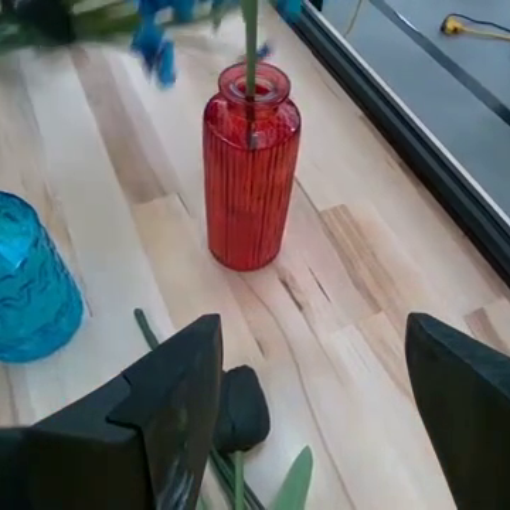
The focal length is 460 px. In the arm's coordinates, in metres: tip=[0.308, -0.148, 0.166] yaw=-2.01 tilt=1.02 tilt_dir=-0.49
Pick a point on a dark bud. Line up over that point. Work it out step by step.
Dark bud: pixel (238, 403)
Where the gripper would land: (266, 485)
Gap right in the picture ≈ -0.017 m
Gap up in the picture ≈ 0.034 m
Picture right, in the arm's axes = (cos(yaw), sin(yaw)) = (cos(-2.01), sin(-2.01)) = (-0.425, -0.905)
Picture up, in the arm's axes = (-sin(yaw), cos(yaw)) = (0.905, -0.425)
Move = gap right × picture right + gap up × picture up = -0.017 × (-0.425, -0.905) + 0.034 × (0.905, -0.425) = (0.038, 0.001) m
Target = tip + move = (0.308, -0.148) + (0.038, 0.001) = (0.346, -0.147) m
Distance to move = √(0.038² + 0.001²) = 0.038 m
Lined up before the move (within 0.02 m)? 0.038 ≥ 0.02, so no
